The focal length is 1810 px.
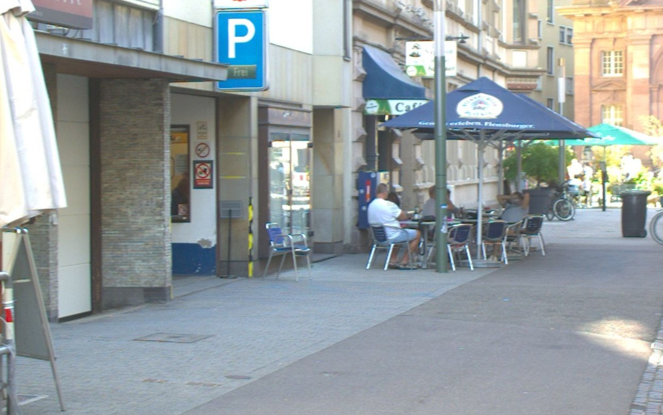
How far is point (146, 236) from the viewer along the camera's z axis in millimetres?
20821

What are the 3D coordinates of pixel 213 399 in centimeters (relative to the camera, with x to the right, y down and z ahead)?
(-81, 130, 1234)

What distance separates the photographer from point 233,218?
25.6 m

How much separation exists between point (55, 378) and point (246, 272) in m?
12.4

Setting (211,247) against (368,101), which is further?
(368,101)

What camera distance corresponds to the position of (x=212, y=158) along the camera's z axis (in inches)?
1008

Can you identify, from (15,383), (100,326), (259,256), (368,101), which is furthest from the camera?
(368,101)

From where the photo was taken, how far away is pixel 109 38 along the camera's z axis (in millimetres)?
18876

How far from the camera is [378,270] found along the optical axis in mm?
27747

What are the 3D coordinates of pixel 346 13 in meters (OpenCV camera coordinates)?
(0.24, -3.15, 29.67)

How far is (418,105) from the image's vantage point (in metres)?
33.3

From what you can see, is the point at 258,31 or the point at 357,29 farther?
the point at 357,29

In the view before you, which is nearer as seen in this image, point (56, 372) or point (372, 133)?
point (56, 372)

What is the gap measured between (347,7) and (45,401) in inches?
727

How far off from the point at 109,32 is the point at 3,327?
8.24m

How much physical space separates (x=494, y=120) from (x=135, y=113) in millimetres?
8743

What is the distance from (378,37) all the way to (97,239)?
44.5 ft

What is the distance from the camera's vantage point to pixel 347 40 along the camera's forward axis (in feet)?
97.5

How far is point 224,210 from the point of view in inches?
1009

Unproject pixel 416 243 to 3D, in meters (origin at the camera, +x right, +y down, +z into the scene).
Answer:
(1.32, 0.55, 28.13)

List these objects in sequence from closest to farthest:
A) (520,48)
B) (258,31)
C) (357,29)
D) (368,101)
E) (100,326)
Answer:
(100,326) < (258,31) < (357,29) < (368,101) < (520,48)

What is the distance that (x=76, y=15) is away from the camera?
15413mm

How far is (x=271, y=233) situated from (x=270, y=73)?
10.8ft
